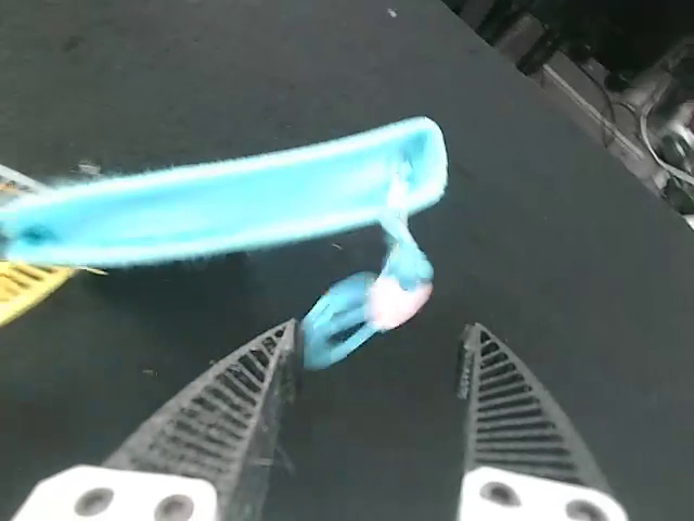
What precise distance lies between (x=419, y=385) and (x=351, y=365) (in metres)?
0.047

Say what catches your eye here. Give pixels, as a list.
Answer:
- pink bead [375, 304]
- pouch [227, 201]

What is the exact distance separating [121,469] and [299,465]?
0.233 m

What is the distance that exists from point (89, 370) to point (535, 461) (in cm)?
26.4

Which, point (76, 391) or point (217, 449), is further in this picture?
point (76, 391)

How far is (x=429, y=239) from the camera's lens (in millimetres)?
362

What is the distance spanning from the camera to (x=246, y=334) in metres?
0.310

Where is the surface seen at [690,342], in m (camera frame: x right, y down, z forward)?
(0.268, 0.068, 0.378)

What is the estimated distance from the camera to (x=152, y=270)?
31.1 cm

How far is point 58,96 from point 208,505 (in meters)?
0.344

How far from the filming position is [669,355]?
370 mm

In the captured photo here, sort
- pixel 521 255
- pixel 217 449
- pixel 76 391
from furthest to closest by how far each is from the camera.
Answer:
pixel 521 255 > pixel 76 391 > pixel 217 449

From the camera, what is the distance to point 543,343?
353 millimetres

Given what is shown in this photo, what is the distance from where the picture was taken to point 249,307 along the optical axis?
0.317m

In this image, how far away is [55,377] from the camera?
0.915 ft

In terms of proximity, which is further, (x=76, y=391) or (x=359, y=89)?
(x=359, y=89)

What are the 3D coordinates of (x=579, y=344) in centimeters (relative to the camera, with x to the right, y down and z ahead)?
(17.3, 6.6, 35.9)

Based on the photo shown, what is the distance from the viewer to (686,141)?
1.182 metres
